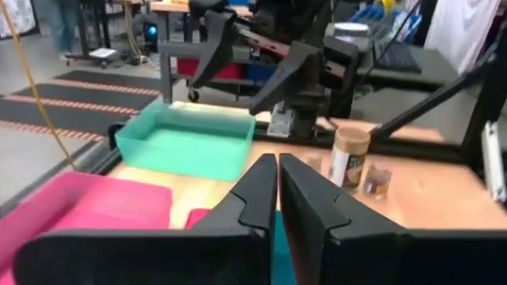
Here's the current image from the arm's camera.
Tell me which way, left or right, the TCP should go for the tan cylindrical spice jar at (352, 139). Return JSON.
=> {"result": "right"}
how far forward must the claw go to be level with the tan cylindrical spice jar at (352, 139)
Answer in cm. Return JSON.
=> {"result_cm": 38.2}
